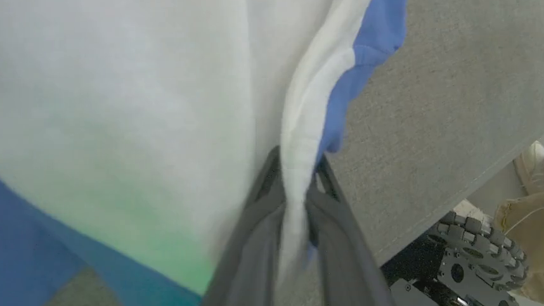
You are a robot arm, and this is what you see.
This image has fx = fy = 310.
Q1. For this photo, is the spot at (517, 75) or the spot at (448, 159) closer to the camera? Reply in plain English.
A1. Depth-wise, of the spot at (517, 75) and the spot at (448, 159), the nearer is the spot at (448, 159).

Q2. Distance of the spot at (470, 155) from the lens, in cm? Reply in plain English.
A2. The camera sees the spot at (470, 155) at a depth of 19.3 centimeters.

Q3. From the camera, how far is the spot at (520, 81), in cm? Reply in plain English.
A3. The depth of the spot at (520, 81) is 22.3 centimeters.

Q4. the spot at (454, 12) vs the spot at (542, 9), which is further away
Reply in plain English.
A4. Comparing how far the spot at (454, 12) and the spot at (542, 9) are from the camera, the farther is the spot at (542, 9).

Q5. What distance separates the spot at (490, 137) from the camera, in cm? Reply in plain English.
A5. The distance from the camera to the spot at (490, 137) is 20.1 centimeters.

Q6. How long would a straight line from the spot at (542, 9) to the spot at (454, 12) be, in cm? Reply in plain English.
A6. The vector from the spot at (542, 9) to the spot at (454, 12) has a length of 13.9 centimeters.

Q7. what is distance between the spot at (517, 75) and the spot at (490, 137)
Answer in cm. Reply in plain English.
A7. The distance from the spot at (517, 75) to the spot at (490, 137) is 6.6 centimeters.

